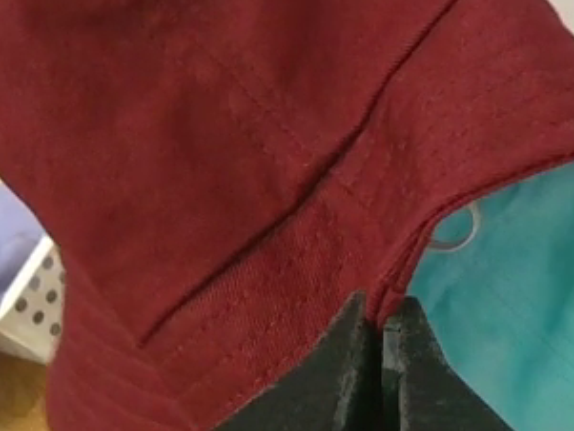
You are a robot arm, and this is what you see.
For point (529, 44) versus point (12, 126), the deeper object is point (12, 126).
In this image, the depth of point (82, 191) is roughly 17 centimetres.
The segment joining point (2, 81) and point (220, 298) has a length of 6 centimetres.
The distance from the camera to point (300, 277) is 16 centimetres.
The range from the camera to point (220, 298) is 17 centimetres.
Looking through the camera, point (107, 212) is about 17 centimetres away.
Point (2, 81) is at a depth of 17 centimetres.
